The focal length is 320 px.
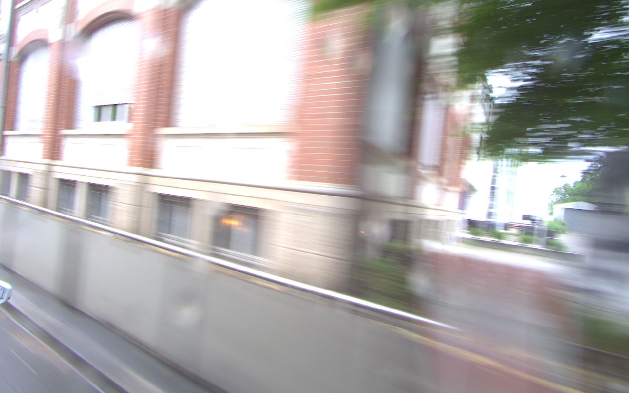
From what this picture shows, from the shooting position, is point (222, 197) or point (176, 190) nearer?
point (222, 197)

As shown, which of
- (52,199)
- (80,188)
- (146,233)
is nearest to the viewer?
(146,233)

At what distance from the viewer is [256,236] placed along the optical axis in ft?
17.0

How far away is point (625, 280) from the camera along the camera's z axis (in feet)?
10.3

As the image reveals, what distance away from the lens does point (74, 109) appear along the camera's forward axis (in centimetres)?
886

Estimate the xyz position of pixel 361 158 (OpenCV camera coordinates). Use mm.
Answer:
(646, -644, 4604)

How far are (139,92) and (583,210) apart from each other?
763cm

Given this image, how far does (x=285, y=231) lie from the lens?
4.49 metres

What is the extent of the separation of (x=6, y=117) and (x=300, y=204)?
12.7 m

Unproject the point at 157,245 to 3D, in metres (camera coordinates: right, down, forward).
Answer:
(-3.06, 0.74, 6.26)

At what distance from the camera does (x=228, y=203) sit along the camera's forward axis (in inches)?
209

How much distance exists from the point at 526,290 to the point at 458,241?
10688 millimetres

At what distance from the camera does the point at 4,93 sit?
11068 millimetres

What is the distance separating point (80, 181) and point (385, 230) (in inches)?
292

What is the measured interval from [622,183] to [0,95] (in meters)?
16.2

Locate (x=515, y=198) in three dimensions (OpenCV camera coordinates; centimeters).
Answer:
(1732, -55, 2800)

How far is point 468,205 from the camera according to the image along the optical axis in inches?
995

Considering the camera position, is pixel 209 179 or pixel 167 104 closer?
pixel 209 179

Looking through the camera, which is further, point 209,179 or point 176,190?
point 176,190

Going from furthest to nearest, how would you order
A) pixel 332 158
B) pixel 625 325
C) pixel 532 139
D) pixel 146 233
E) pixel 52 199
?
pixel 52 199 → pixel 146 233 → pixel 625 325 → pixel 532 139 → pixel 332 158

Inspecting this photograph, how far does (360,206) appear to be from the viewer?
451 cm

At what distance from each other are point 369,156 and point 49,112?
10.4 m

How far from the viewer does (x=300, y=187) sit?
4.48 m
